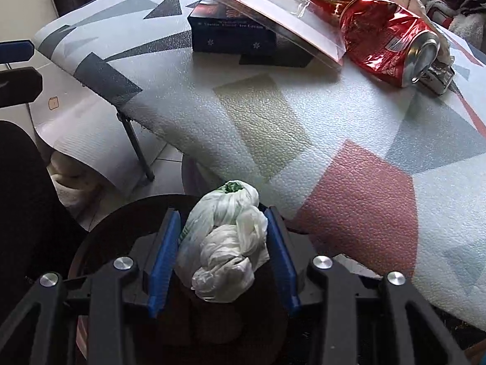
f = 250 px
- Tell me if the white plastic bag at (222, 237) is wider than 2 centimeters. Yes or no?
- yes
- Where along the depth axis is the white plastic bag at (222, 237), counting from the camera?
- Estimated at 11 centimeters.
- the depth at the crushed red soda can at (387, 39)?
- Depth: 19 centimeters.
